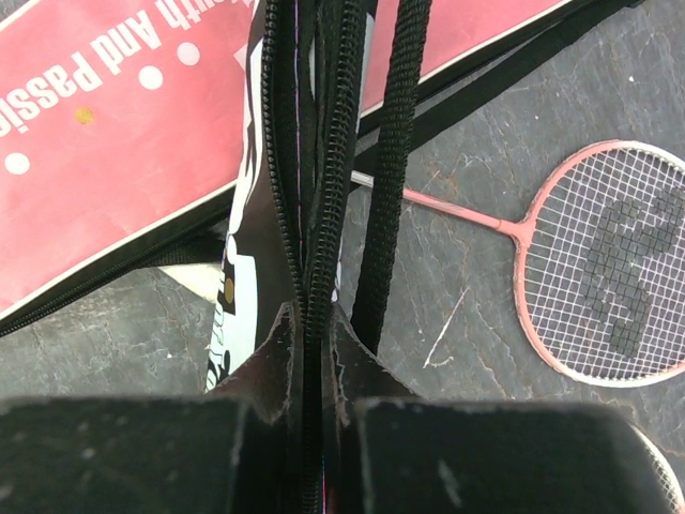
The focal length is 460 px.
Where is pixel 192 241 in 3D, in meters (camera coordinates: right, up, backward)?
(-0.086, 0.009, -0.260)

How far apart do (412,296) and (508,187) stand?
111 millimetres

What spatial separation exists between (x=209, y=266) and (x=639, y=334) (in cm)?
36.4

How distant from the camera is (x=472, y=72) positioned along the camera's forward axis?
0.326m

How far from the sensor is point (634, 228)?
0.391 m

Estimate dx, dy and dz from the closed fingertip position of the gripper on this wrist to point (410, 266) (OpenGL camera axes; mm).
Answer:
(57, 11, -185)

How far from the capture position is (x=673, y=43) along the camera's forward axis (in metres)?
0.393

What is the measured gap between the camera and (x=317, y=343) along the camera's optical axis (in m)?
0.110

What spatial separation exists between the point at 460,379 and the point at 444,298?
0.066 meters

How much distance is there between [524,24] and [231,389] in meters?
0.348

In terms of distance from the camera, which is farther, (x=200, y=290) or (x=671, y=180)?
(x=671, y=180)

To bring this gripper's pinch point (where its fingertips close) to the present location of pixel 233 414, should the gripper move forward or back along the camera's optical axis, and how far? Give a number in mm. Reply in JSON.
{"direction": "back", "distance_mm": 115}

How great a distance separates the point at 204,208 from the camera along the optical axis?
0.255m

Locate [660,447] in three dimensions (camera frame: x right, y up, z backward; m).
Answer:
(0.290, -0.174, -0.433)

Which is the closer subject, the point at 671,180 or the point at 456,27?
the point at 456,27

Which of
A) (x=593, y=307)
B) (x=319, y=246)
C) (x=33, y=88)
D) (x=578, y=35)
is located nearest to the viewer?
(x=319, y=246)

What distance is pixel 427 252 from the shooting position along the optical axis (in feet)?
1.108

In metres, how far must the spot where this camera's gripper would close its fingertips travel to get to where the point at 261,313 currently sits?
0.035

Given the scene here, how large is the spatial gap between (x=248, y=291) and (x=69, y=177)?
11.9 centimetres

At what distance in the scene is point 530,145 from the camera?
35.8 centimetres

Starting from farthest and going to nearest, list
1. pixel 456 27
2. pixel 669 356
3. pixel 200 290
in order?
pixel 669 356 → pixel 456 27 → pixel 200 290

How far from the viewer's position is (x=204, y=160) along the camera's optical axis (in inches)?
9.90

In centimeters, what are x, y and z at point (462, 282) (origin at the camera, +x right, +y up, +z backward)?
(8.9, -1.9, -34.9)

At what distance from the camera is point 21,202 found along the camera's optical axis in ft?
0.712

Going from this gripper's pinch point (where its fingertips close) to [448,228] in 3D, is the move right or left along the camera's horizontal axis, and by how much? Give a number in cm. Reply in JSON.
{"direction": "right", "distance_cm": 8.6}

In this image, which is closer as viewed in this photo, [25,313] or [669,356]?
[25,313]

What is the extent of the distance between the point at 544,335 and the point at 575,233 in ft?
0.275
